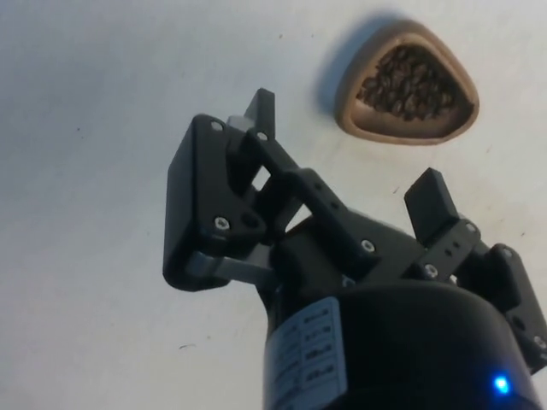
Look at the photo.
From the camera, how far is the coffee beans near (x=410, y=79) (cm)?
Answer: about 33 centimeters
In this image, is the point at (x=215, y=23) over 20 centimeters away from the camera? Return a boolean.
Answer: true
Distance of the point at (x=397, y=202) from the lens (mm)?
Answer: about 408 millimeters
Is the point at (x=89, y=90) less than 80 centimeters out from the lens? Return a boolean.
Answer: true
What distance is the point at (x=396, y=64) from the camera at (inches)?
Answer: about 13 inches
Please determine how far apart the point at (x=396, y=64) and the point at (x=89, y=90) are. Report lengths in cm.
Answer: about 19 centimeters
